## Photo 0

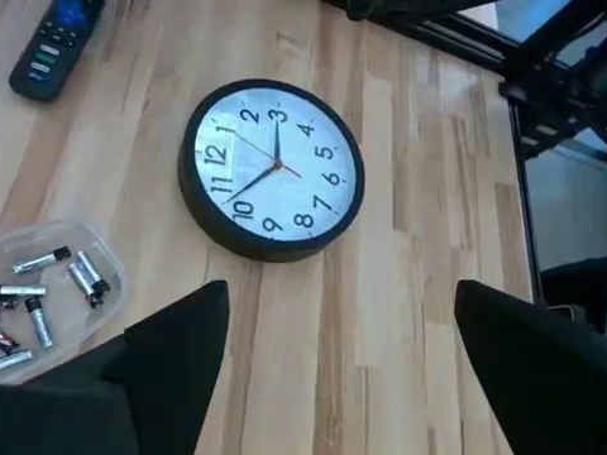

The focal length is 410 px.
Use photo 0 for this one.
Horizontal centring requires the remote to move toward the right.
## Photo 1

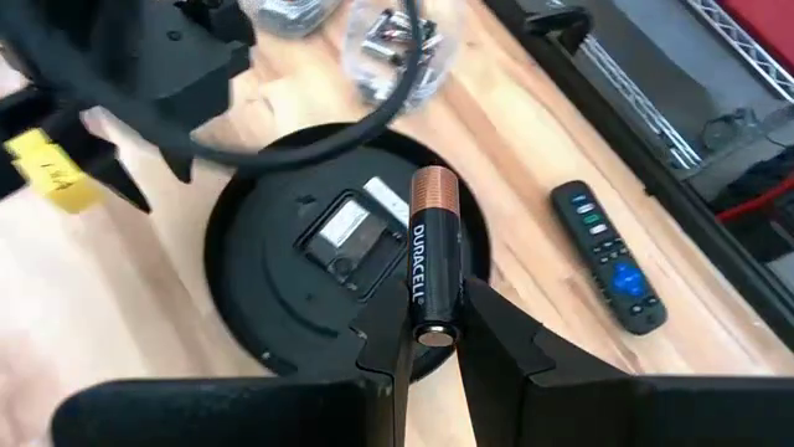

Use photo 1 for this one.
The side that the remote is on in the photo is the right.
